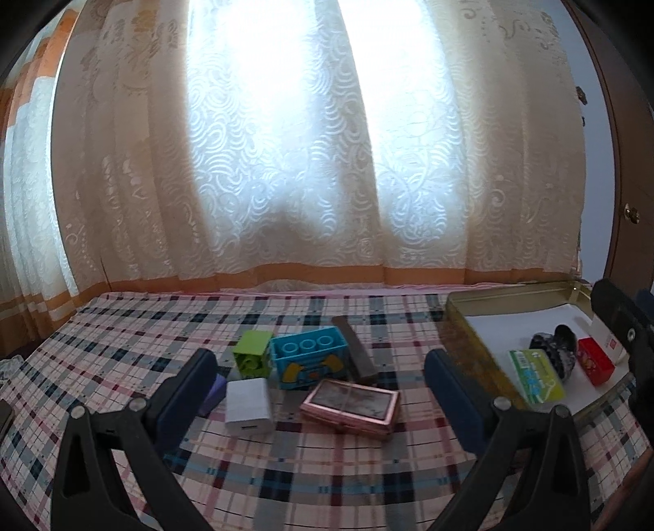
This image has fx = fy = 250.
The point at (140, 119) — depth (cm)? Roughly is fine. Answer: Looks like 27 cm.
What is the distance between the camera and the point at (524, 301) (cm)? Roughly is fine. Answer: 26 cm.
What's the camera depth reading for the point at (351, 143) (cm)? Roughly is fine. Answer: Estimated at 29 cm.
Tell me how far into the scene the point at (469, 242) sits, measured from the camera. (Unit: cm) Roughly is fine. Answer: Looks like 35 cm.
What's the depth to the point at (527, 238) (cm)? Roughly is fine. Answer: I'd say 33 cm.
